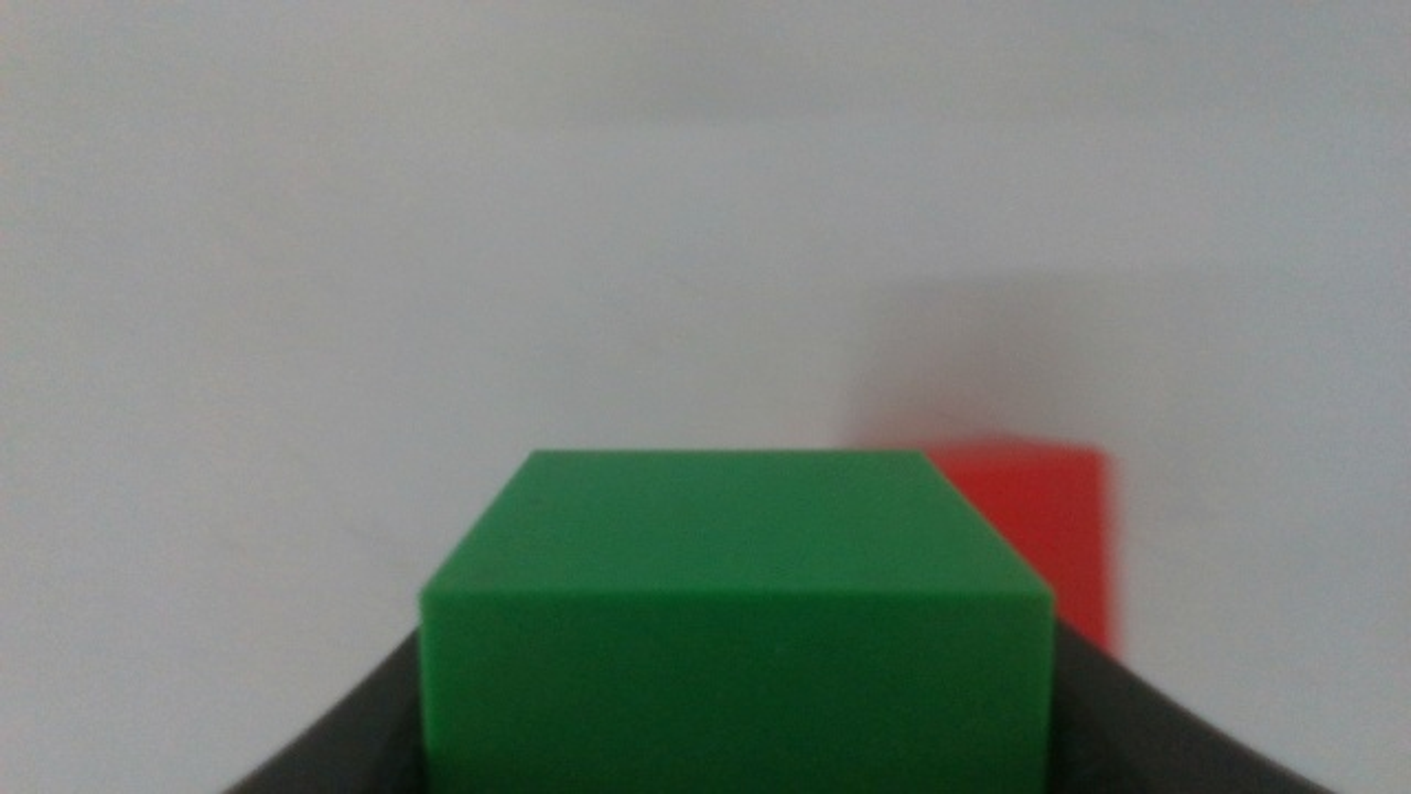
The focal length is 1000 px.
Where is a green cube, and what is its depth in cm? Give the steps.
Location: (728, 620)
Opposite edges: (422, 621), (1052, 621)
Apparent span = 1052 - 422 = 630 px
Actual span ≈ 5.6 cm
Depth = focal length × actual span / apparent span = 1000 × 5.6 / 630 = 8.9 cm
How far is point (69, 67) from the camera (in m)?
0.247
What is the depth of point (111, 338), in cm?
24.9
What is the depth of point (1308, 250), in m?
0.281
